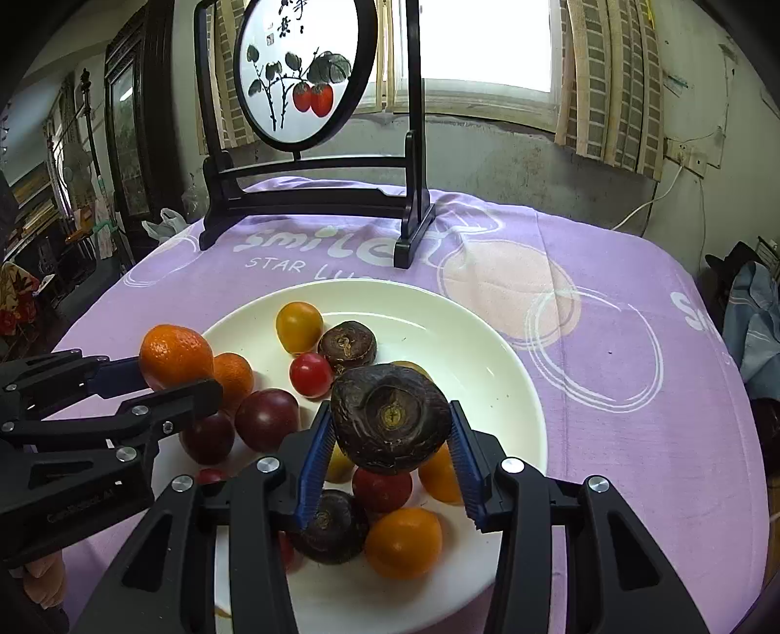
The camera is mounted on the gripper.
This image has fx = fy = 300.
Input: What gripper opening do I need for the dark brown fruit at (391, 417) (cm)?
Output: Approximately 4.3 centimetres.
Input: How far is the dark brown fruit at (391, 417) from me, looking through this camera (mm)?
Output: Approximately 105 millimetres.
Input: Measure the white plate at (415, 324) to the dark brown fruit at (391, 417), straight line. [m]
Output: Approximately 0.142 metres.
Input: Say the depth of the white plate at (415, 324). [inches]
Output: Approximately 9.5 inches.
